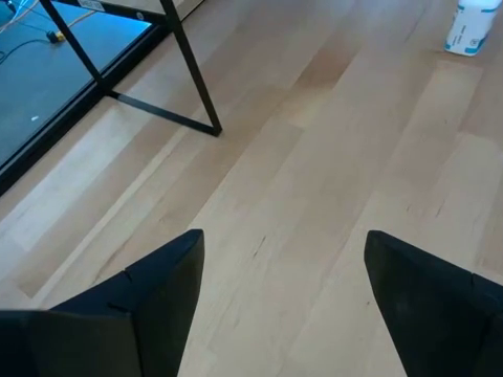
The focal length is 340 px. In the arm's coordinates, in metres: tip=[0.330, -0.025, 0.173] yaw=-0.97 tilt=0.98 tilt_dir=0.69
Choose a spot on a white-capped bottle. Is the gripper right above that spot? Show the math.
White-capped bottle: at (477, 16)
Going straight down, the gripper lands at: (299, 356)
Offset right in the image ≈ 0.210 m
Offset up in the image ≈ 0.306 m
Image right, in the arm's axes = (cos(yaw), sin(yaw)) = (cos(-0.97), sin(-0.97)) = (0.565, -0.825)
Image up, in the arm's axes = (-sin(yaw), cos(yaw)) = (0.825, 0.565)
Move = offset right × image right + offset up × image up = 0.210 × (0.565, -0.825) + 0.306 × (0.825, 0.565) = (0.371, 0.000) m
New position = tip + move = (0.330, -0.025) + (0.371, 0.000) = (0.701, -0.025) m
Distance to move = √(0.371² + 0.000²) = 0.371 m
Lined up (within 0.02 m)? 0.371 ≥ 0.02, so no
